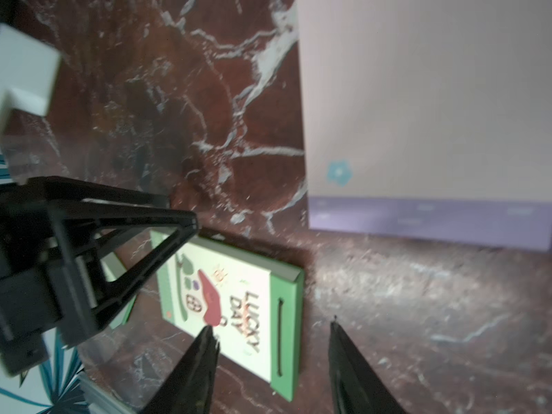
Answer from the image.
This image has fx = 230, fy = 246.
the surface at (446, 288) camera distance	0.120 m
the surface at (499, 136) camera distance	0.088 m
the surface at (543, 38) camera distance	0.078 m
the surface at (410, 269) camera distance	0.125 m
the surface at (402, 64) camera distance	0.096 m
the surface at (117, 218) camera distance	0.126 m
